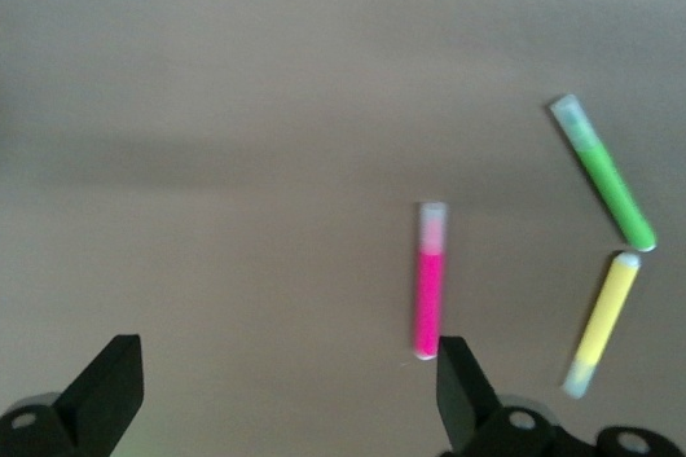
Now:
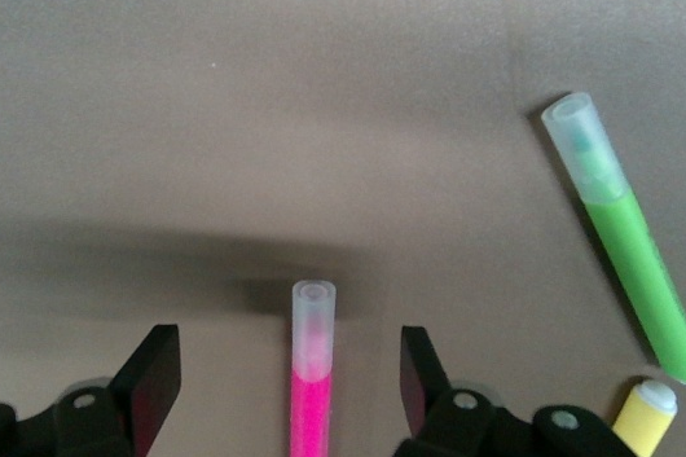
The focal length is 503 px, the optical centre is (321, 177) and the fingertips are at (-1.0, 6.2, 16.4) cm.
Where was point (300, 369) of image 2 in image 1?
[425, 248]
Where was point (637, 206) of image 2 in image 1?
[605, 150]
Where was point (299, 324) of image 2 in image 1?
[426, 223]
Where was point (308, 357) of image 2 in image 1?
[429, 242]
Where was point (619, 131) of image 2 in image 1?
[593, 111]
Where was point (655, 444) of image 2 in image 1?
[630, 285]
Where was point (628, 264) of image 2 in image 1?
[602, 183]
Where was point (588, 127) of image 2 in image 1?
[575, 112]
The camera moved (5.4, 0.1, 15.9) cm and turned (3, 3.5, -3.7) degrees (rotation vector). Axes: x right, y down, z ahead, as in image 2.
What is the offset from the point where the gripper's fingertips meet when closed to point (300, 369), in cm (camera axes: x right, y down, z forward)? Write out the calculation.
Match in image 1: (425, 248)
Lens distortion: small
With the camera's turn undone = (425, 248) rotated by (-3, -3.5, 3.7) degrees = (389, 280)
Parallax in x = 389 - 300 = 89 px
Pixels from centre = 389 - 321 = 68 px
Depth = (focal length · move right - pixels from centre · move ahead) / parallax = (503 · 5.4 - 68 · 15.9) / 89 = (2716.2 - 1081.2) / 89 = 1635 / 89 = 18.4 cm
Right of the camera = (x - centre x) · depth / focal length = (300 - 321) · 18.4 / 503 = -0.8 cm
Down from the camera = (y - centre y) · depth / focal length = (369 - 177) · 18.4 / 503 = 7.0 cm
From the fingertips = (right, down, depth) - fingertips = (-0.8, 7.0, 18.4) - (-1.0, 6.2, 16.4) = (0.2, 0.8, 2.0) cm
Would closing now pinch that exact spot? no
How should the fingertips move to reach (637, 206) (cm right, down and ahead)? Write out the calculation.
Match in image 1: (605, 150)
Lens distortion: small
With the camera's turn undone = (605, 150) rotated by (-3, -3.5, 3.7) degrees = (566, 194)
Parallax in x = 566 - 637 = -71 px
Pixels from centre = 566 - 321 = 245 px
Depth = (focal length · move right - pixels from centre · move ahead) / parallax = (503 · 5.4 - 245 · 15.9) / (-71) = (2716.2 - 3895.5) / (-71) = -1179.3 / (-71) = 16.6 cm
Right of the camera ≈ 10.6 cm
Down from the camera ≈ 1.0 cm
From the fingertips = (right, down, depth) - fingertips = (10.6, 1.0, 16.6) - (-1.0, 6.2, 16.4) = (11.6, -5.2, 0.2) cm
Would closing now pinch that exact spot? no
